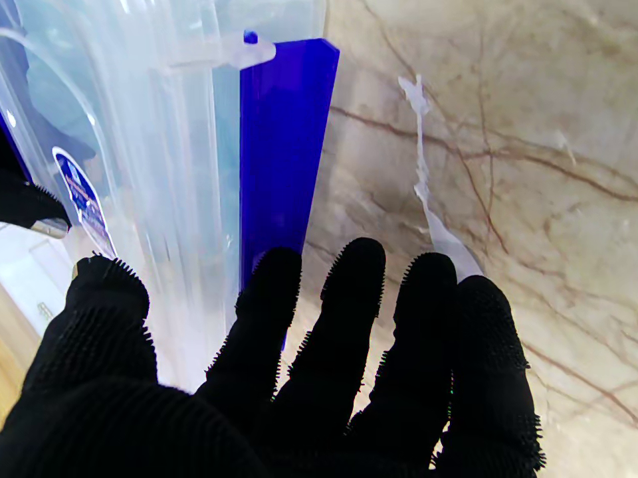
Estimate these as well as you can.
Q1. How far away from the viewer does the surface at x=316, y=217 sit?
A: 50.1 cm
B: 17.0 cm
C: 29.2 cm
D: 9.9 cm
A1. B

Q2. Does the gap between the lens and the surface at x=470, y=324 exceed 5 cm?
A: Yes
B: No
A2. A

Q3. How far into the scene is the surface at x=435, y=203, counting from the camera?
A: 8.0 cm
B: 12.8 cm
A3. B

